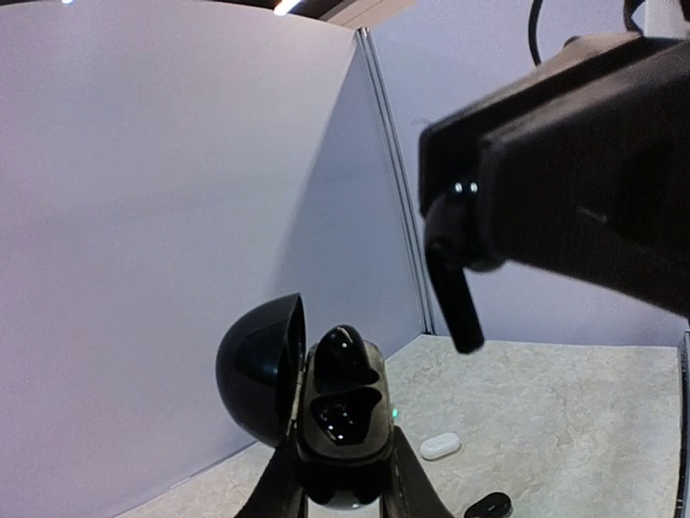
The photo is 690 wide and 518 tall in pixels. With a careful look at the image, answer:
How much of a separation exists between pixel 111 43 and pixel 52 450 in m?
0.725

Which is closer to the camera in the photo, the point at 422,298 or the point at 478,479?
the point at 478,479

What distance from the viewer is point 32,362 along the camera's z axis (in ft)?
1.385

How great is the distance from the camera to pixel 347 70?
0.936m

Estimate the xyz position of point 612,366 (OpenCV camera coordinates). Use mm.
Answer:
(545, 226, 577)

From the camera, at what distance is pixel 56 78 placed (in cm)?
45.1

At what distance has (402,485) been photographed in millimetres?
65

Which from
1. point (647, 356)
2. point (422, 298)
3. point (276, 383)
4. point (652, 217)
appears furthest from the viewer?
point (422, 298)

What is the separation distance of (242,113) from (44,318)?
545 millimetres

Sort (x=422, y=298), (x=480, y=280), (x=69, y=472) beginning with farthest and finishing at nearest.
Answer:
(x=422, y=298) → (x=480, y=280) → (x=69, y=472)

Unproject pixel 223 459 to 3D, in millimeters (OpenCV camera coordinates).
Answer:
(-234, 406, 625)

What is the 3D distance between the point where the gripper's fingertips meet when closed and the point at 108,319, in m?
0.580

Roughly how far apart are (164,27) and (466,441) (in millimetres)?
953

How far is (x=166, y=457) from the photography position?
0.554 m

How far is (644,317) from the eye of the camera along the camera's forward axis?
2.059ft

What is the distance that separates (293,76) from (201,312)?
1.896 ft

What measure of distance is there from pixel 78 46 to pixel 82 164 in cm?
22.8

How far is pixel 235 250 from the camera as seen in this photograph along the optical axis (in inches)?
27.33

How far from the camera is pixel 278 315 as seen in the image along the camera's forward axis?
89 mm

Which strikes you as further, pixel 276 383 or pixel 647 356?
pixel 647 356

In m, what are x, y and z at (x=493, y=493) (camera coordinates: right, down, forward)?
(0.197, 0.312, 0.381)

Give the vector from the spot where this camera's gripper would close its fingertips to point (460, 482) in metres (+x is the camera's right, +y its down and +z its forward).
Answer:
(0.172, 0.279, 0.350)

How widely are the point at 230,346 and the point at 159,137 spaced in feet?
2.090

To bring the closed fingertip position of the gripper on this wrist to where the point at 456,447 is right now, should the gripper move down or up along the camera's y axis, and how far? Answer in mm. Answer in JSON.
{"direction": "down", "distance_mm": 257}

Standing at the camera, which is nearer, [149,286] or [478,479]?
[478,479]

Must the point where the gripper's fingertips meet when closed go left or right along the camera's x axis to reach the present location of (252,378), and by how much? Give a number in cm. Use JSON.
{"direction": "left", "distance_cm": 2.1}

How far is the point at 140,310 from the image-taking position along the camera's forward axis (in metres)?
0.560
